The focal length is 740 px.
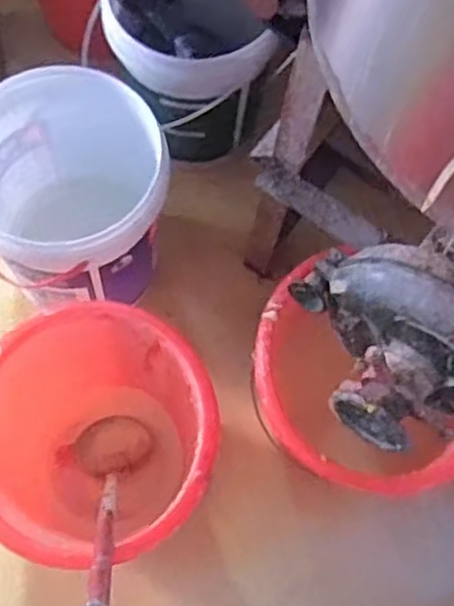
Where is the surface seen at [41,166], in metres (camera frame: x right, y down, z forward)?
(-0.308, -0.227, 1.213)

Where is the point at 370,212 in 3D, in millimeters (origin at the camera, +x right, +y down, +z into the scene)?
(249, -157, 1299)

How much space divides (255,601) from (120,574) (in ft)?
0.69

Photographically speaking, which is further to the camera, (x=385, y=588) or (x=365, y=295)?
(x=385, y=588)

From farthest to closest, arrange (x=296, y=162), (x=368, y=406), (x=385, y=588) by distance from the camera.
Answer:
1. (x=385, y=588)
2. (x=296, y=162)
3. (x=368, y=406)

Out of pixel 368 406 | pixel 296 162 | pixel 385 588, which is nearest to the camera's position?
pixel 368 406

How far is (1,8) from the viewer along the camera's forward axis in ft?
4.95

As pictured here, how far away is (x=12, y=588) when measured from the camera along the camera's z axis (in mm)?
1110

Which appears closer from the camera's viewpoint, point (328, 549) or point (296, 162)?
point (296, 162)

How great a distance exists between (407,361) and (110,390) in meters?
0.56

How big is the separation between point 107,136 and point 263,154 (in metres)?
0.33

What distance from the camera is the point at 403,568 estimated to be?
1.11 meters

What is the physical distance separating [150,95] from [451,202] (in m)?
0.68

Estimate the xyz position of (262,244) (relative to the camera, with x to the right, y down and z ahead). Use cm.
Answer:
(5.7, -9.4, 119.8)

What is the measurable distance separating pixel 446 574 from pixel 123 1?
1.01 m

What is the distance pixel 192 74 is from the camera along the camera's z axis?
118.6 cm

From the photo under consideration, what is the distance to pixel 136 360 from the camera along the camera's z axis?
118.3 cm

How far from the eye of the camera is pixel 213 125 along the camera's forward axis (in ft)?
4.19

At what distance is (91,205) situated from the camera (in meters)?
1.31

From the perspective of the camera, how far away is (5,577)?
3.653 feet

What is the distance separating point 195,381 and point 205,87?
0.51 meters

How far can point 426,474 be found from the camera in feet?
3.13

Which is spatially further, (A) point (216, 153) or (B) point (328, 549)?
(A) point (216, 153)
